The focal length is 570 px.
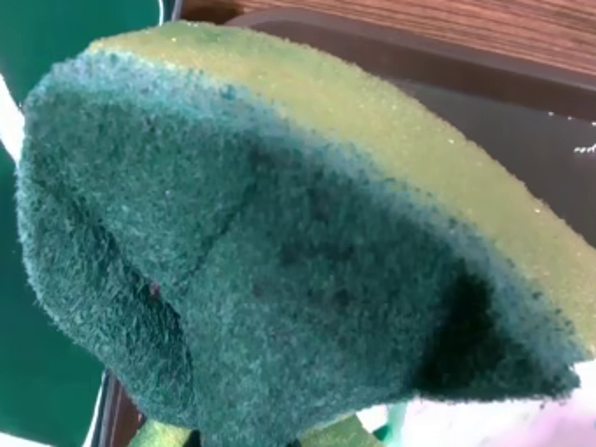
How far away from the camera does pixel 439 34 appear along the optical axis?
0.772 ft

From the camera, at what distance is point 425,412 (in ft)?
0.821

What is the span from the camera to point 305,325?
69mm

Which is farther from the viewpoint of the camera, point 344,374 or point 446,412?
point 446,412

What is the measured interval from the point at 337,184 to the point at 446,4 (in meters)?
0.196

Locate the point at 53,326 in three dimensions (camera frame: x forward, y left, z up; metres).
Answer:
(0.229, 0.103, -0.044)

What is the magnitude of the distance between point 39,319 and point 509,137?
209 mm

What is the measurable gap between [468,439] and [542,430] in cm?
3.5

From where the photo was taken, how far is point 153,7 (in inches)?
8.55

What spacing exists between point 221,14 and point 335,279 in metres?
0.182

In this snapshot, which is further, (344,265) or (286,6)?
(286,6)

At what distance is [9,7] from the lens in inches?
8.28

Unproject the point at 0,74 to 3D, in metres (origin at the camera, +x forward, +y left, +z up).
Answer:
(0.213, 0.115, 0.058)

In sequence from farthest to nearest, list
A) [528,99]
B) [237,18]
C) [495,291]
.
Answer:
1. [528,99]
2. [237,18]
3. [495,291]

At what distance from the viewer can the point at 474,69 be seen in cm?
22.8

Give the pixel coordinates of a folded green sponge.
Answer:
(279,272)

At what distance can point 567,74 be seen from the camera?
0.233 meters

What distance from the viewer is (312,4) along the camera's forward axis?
0.227 meters
